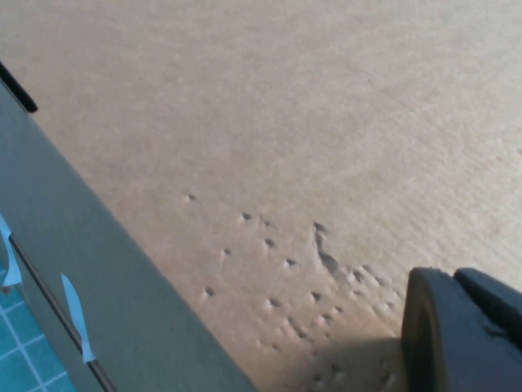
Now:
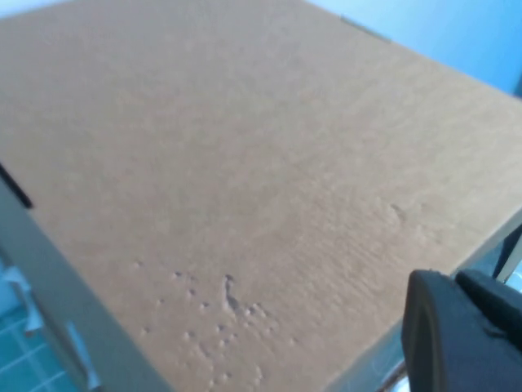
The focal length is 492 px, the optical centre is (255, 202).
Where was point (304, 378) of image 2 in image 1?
hidden
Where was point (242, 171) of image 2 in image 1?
[318, 92]
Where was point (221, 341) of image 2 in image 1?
[320, 317]
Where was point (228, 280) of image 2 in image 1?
[318, 230]
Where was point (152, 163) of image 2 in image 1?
[199, 72]
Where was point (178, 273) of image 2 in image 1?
[246, 216]
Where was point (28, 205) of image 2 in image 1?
[31, 108]
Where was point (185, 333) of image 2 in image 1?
[266, 301]
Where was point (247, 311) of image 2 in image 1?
[351, 276]
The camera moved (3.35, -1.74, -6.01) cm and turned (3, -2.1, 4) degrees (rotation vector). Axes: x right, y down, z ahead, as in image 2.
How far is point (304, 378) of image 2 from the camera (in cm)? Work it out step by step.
In image 1: hidden, so can't triangulate
Depth by eye ≈ 16.7 cm
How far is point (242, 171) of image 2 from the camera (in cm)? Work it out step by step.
In image 1: (318, 92)
Lens distortion: small
Corrected for the turn = (318, 92) rotated by (-3, 2.1, -4) degrees = (329, 114)
Disparity in x = 329 - 242 = 87 px
Pixels from centre = 329 - 255 = 74 px
Depth = (focal length × move right - pixels from centre × move ahead) / disparity = (492 × 3.35 - 74 × (-6.01)) / 87 = (1648.2 - (-444.74)) / 87 = 2092.94 / 87 = 24.1 cm
